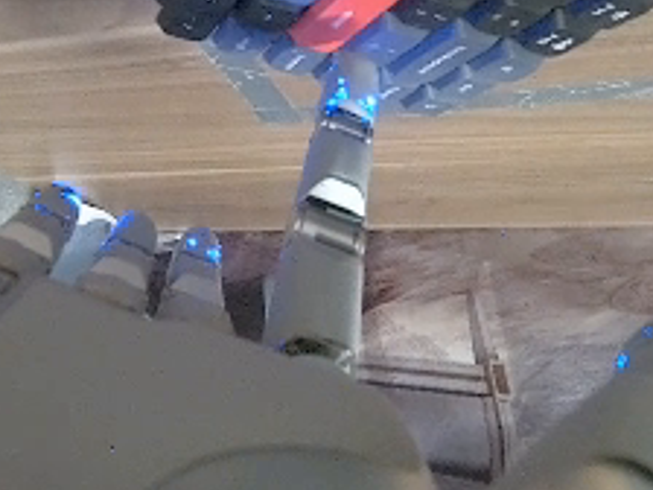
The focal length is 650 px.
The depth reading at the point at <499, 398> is 48.9 centimetres.
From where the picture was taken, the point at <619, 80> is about 26.7 centimetres away.
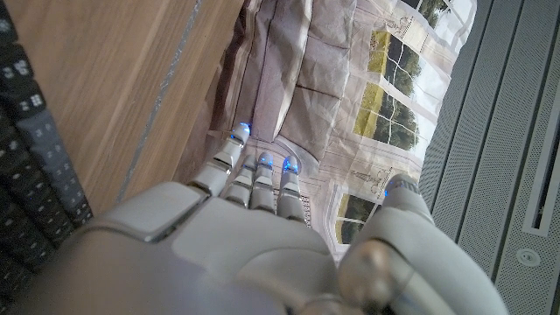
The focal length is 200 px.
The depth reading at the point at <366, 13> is 66.7 centimetres.
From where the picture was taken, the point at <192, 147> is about 54.2 centimetres away.
